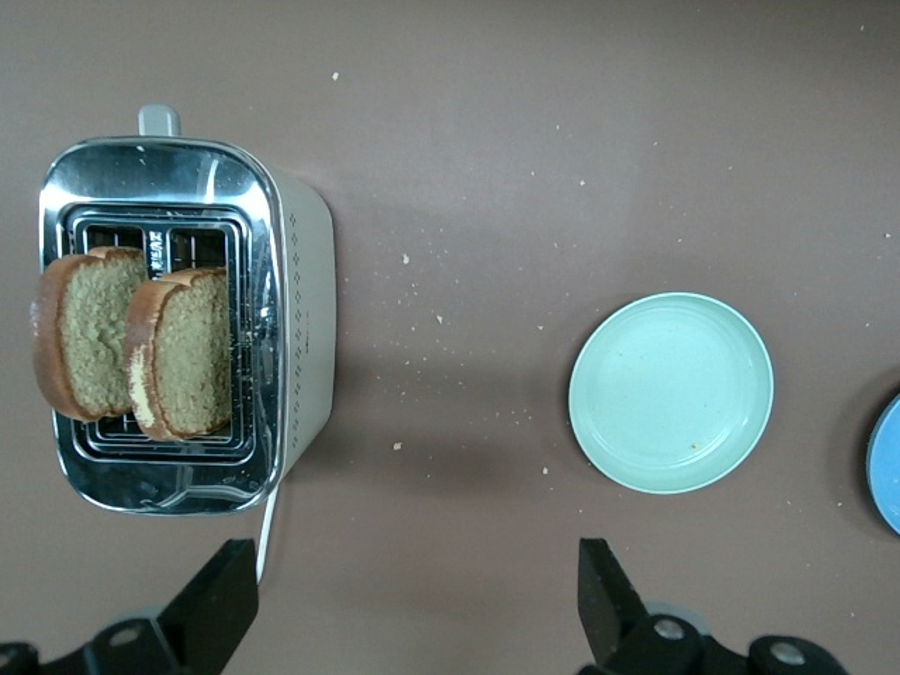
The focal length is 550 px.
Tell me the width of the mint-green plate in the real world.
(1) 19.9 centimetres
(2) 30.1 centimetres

(1) 19.9 centimetres

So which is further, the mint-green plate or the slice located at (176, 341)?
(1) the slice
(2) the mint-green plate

(2) the mint-green plate

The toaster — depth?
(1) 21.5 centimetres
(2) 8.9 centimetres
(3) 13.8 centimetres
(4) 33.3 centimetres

(4) 33.3 centimetres

